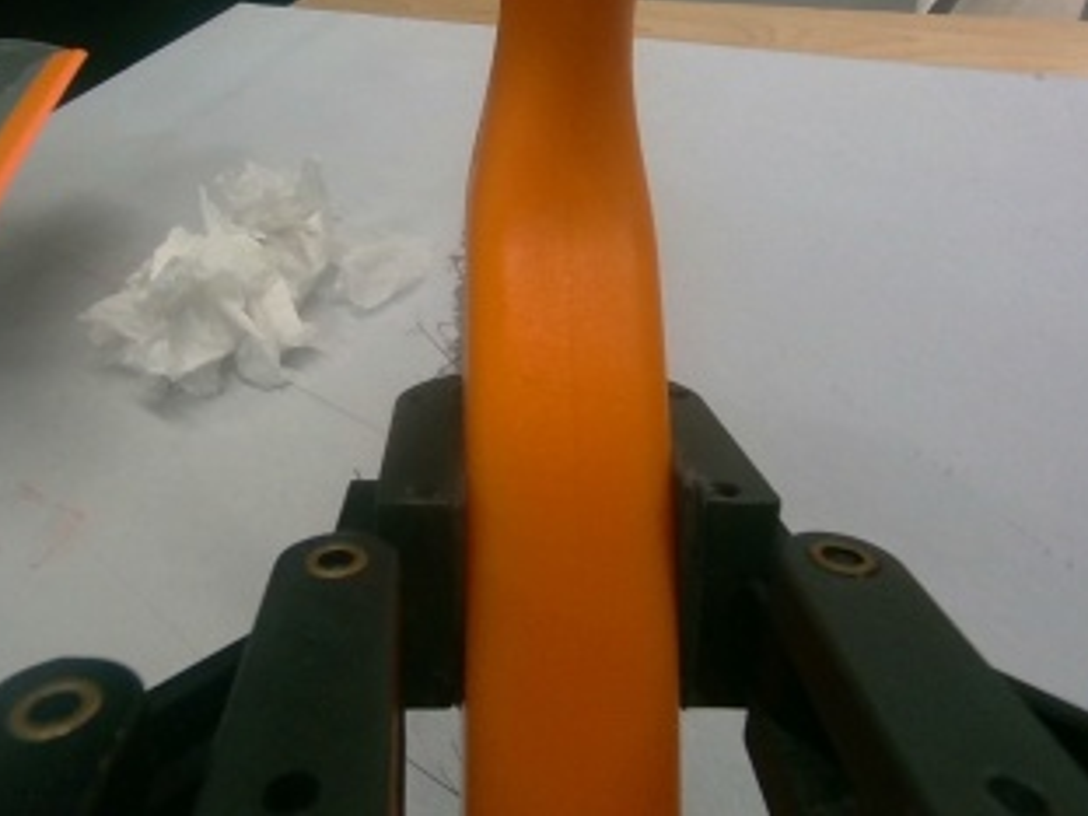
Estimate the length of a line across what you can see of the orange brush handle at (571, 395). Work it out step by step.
Actual size: about 2.3 cm
Endpoints: (467, 395), (666, 395)
Apparent size = 666 - 467 = 199 px
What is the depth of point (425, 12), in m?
0.60
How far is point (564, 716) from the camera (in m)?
0.07
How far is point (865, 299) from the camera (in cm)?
26.1
